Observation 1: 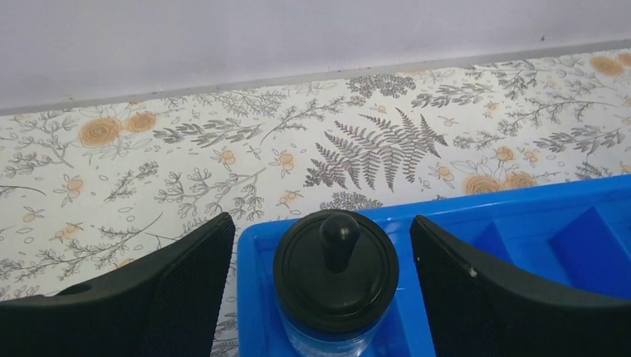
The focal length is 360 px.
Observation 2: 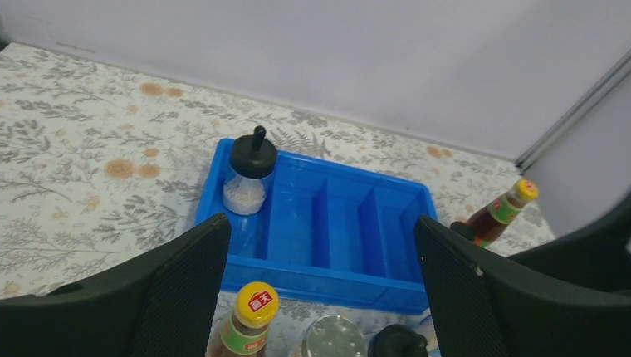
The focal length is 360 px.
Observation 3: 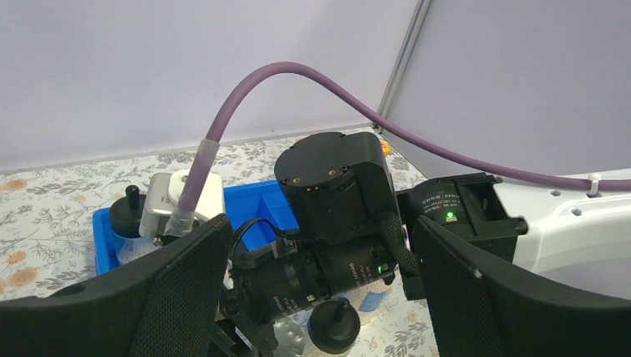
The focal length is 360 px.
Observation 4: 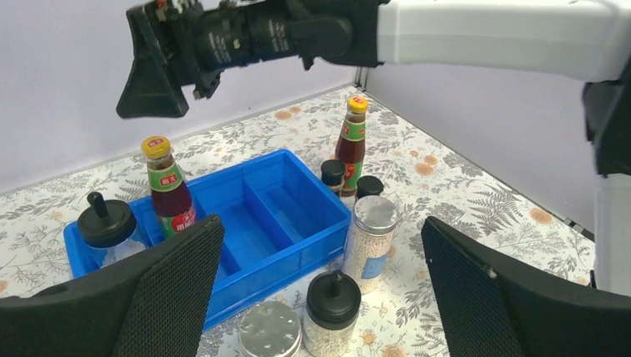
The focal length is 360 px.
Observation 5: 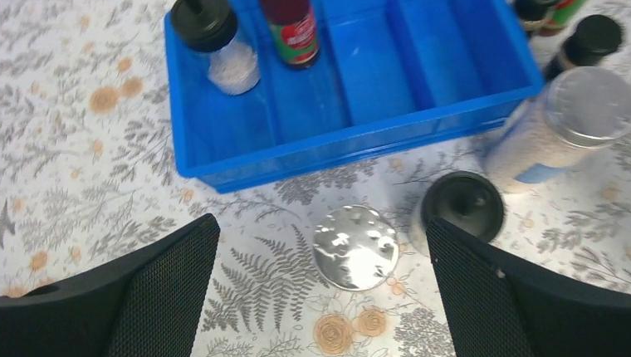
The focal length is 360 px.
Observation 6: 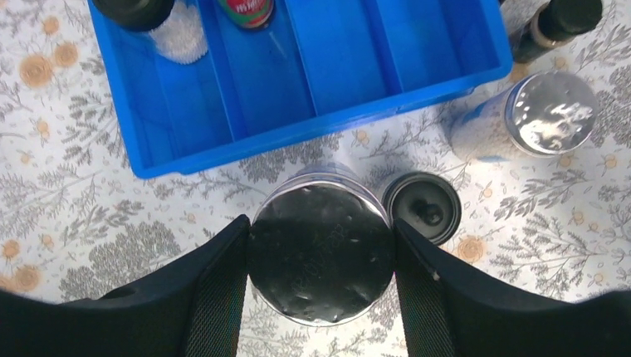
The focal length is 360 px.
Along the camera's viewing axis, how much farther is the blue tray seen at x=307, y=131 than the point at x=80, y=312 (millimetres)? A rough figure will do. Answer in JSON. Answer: {"answer_mm": 265}
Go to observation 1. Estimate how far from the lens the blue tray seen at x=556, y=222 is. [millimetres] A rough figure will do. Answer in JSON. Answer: {"answer_mm": 267}
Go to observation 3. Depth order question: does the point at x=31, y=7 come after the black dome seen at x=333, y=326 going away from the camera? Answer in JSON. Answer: {"answer": true}
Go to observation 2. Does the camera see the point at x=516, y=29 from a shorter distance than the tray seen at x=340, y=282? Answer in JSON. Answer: {"answer": false}
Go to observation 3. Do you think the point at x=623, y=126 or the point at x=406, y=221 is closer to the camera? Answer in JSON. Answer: {"answer": "point at x=406, y=221"}
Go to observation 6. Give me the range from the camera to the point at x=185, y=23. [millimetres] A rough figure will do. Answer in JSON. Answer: {"answer_mm": 343}
